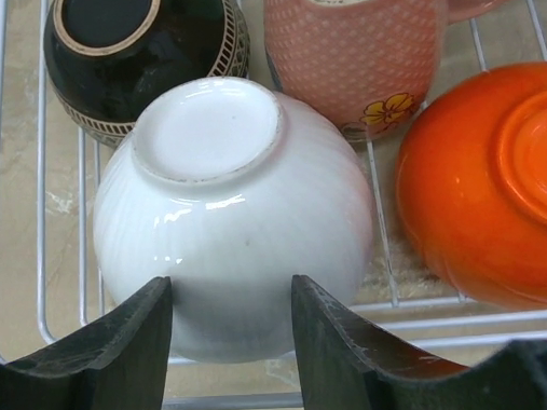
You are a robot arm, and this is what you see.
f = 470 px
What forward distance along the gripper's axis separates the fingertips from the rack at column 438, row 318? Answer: 0.034 metres
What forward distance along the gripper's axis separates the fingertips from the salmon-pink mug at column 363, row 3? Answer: 0.050 metres
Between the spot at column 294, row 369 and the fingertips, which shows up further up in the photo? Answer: the fingertips
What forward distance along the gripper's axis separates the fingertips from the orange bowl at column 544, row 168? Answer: 0.034 metres
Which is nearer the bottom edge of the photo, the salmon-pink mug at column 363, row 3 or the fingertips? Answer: the fingertips
